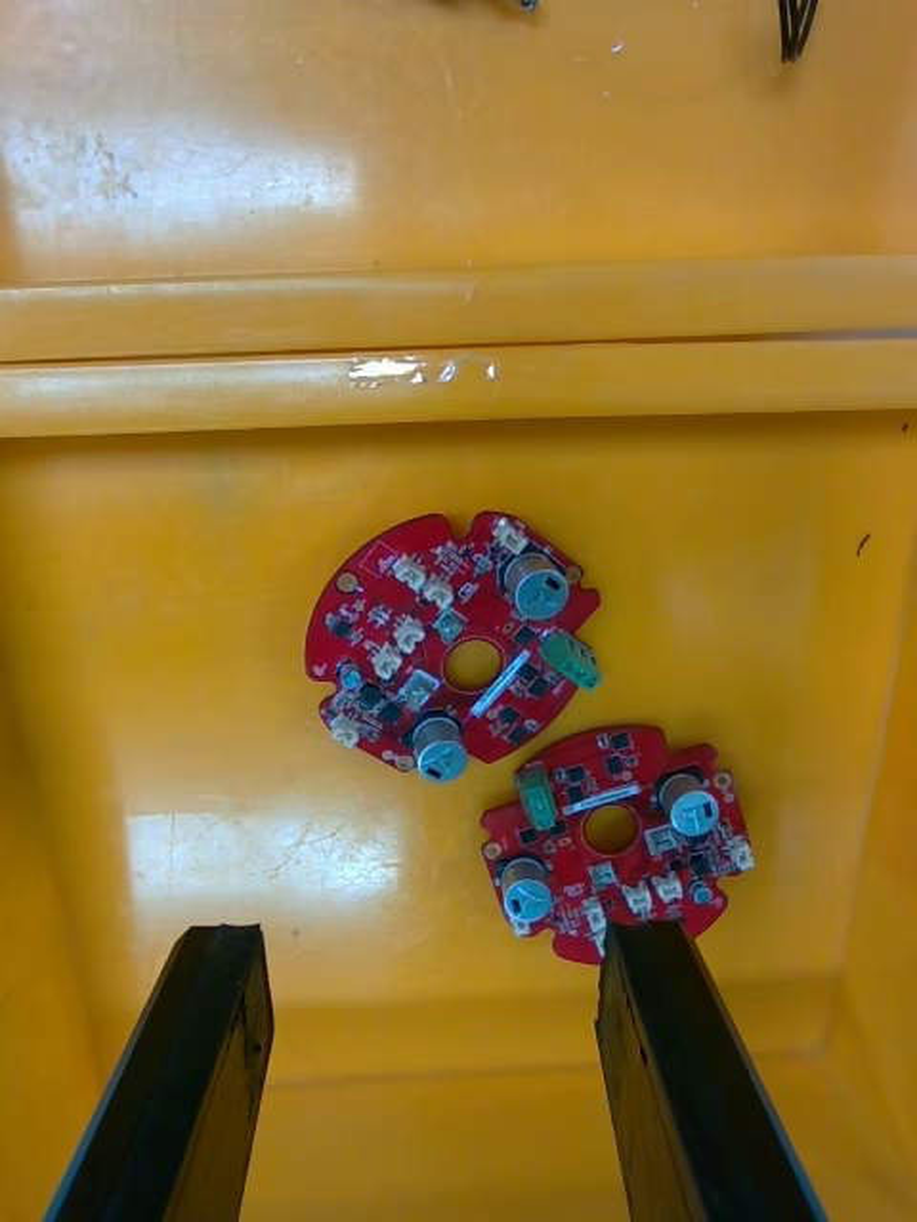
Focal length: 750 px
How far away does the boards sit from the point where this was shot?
Approx. 0.237 metres

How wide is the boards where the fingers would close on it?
Approx. 0.092 metres

